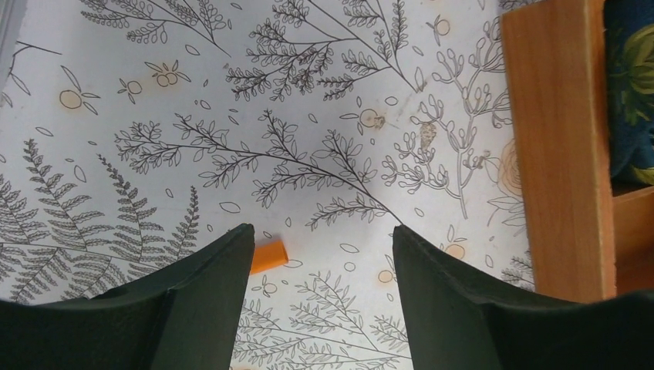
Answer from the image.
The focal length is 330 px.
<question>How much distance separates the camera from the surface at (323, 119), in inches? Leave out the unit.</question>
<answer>6.5</answer>
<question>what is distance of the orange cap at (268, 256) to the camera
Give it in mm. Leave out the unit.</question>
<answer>176</answer>
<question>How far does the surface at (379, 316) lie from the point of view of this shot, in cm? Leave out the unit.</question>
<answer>20.0</answer>
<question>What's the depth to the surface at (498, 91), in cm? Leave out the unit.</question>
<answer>17.3</answer>
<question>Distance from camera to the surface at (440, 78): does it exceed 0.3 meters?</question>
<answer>no</answer>
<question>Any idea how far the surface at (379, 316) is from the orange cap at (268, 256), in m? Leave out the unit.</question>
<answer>0.078</answer>
